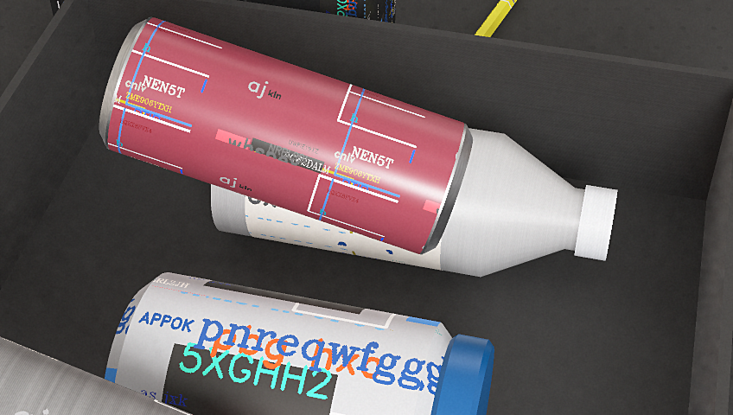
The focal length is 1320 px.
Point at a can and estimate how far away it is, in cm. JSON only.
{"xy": [284, 135], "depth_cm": 47.8}
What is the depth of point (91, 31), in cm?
61.7
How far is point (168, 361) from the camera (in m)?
0.45
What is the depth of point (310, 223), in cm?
54.8
